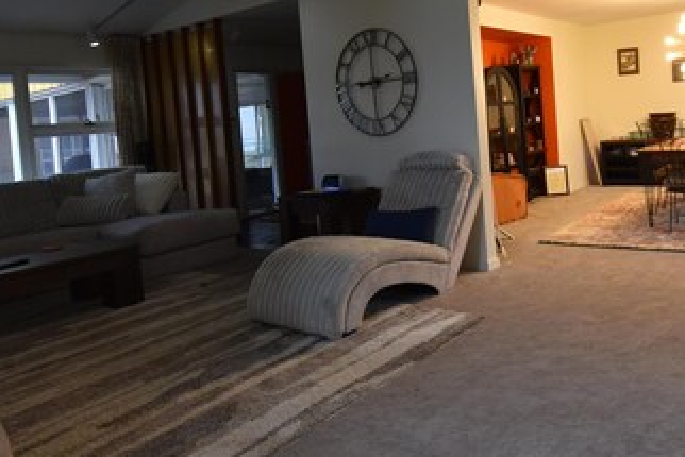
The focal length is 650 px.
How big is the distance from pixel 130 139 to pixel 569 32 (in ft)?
18.4

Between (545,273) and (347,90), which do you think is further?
(347,90)

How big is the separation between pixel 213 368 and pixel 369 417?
3.32ft

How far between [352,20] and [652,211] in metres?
3.20

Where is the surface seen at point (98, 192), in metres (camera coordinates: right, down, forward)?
(-2.06, -0.35, 5.99)

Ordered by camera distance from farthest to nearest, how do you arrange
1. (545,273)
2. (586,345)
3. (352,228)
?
(352,228)
(545,273)
(586,345)

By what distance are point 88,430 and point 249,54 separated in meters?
6.03

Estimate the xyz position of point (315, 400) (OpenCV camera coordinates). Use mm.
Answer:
(-92, 710, 2902)

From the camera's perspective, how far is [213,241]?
5.95 meters

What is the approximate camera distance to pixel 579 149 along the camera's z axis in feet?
27.5

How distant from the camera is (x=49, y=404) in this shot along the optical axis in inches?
126

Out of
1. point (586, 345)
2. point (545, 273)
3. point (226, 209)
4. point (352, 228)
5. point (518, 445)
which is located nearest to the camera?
point (518, 445)

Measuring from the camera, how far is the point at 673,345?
298cm

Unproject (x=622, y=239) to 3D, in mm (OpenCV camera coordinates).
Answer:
(2282, 91, 5098)

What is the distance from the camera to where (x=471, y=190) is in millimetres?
4462

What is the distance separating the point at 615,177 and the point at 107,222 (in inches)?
240

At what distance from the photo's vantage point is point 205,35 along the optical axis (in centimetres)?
659

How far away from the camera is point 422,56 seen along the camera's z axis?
15.8 feet

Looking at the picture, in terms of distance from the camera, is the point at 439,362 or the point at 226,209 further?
the point at 226,209

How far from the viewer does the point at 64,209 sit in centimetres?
593

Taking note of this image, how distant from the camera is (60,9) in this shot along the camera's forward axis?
6.47m

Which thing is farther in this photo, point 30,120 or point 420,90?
point 30,120

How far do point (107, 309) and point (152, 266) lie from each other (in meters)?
0.75
